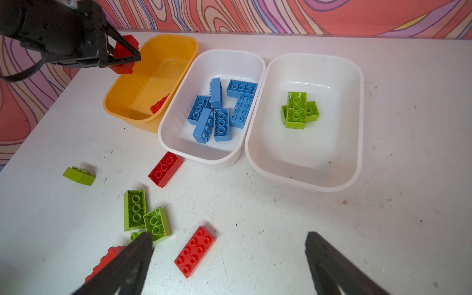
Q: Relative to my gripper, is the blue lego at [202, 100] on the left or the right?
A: left
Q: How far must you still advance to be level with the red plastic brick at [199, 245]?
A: roughly 4.3 inches
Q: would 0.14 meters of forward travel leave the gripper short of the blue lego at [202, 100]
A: yes
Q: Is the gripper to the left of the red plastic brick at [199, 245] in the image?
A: no
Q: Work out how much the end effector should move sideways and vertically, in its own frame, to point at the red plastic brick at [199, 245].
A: 1.7 inches left, 6.4 inches down
